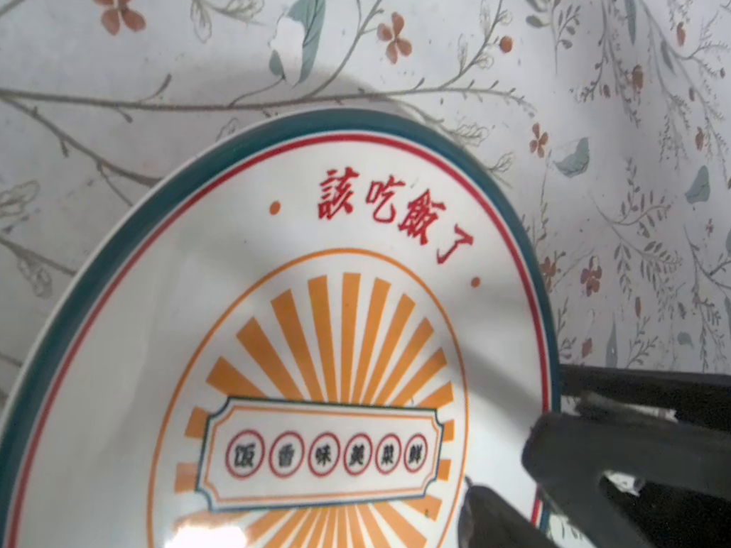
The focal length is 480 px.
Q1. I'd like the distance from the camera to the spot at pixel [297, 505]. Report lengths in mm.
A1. 129 mm

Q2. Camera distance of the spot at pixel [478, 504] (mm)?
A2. 99 mm

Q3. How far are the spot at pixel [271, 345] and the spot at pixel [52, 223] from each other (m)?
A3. 0.058 m

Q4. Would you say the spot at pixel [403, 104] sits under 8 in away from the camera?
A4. Yes

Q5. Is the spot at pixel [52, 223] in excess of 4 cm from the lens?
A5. Yes

